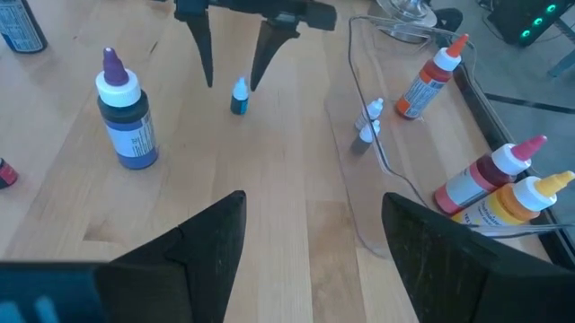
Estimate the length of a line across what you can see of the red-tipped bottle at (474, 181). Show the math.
True size ≈ 11.1 cm
Edges: (436, 202), (543, 144)
Apparent size = √((543 − 436)² + (202 − 144)²) = 122 px
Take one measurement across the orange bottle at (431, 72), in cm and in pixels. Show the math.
True size ≈ 3.2 cm
Edges: (424, 66), (445, 83)
Apparent size = √((445 − 424)² + (83 − 66)²) = 27 px
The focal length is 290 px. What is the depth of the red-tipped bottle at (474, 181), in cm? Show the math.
Distance = focal length × true size ÷ apparent size = 290 × 11.1 ÷ 122 = 26.4 cm
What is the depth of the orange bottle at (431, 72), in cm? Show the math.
Distance = focal length × true size ÷ apparent size = 290 × 3.2 ÷ 27 = 34.4 cm
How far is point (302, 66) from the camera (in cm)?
41.4
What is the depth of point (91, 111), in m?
0.291
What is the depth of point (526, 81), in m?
2.433
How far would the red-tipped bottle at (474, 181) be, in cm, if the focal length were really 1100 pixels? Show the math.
Distance = focal length × true size ÷ apparent size = 1100 × 11.1 ÷ 122 = 100.1 cm
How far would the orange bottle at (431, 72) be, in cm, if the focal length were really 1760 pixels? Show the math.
Distance = focal length × true size ÷ apparent size = 1760 × 3.2 ÷ 27 = 208.6 cm
